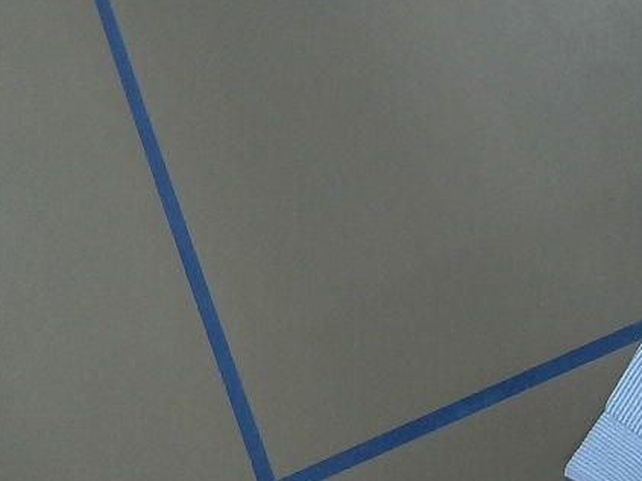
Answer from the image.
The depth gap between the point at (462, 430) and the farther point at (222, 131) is seventy-three millimetres.
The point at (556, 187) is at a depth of four hundred thirty-five millimetres.
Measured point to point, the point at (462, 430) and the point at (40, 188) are three hundred eight millimetres apart.
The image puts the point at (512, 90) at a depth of four hundred fifty-eight millimetres.
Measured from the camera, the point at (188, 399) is four hundred twenty millimetres away.
